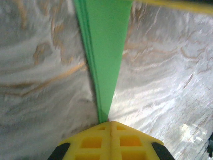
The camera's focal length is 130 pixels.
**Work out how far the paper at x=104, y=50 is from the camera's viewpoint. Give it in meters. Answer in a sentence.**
Measured from the camera, the paper at x=104, y=50 is 0.075 m away.

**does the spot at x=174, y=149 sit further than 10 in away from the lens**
No.

